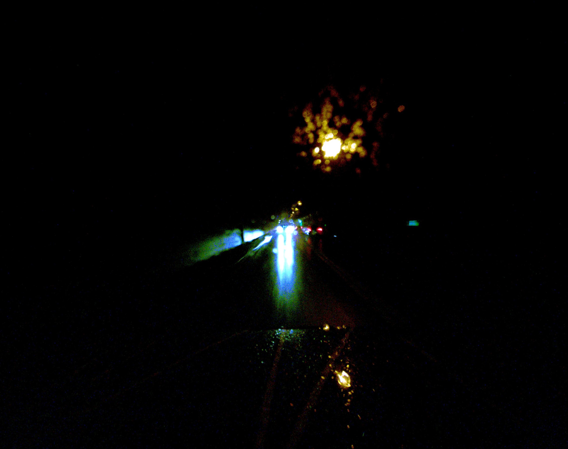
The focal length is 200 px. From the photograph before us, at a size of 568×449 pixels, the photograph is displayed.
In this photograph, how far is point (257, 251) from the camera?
515 inches

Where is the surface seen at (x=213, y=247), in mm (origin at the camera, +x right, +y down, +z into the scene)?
(-3358, 981, 9331)

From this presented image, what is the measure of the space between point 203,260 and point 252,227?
12.7 m

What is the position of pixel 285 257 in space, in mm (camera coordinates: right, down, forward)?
(2, 1548, 10144)

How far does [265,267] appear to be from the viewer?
7.93 m

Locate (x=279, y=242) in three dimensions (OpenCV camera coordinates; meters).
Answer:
(-0.53, 1.50, 18.60)

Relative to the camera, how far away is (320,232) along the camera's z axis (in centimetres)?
2265

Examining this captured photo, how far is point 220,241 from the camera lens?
10.4 meters

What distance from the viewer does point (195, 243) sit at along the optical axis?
7.56 meters

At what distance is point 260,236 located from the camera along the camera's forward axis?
81.0ft

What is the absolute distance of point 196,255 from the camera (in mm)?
7521

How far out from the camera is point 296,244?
1599 centimetres

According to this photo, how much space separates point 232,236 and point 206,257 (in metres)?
4.74

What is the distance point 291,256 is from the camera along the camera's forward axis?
33.8ft
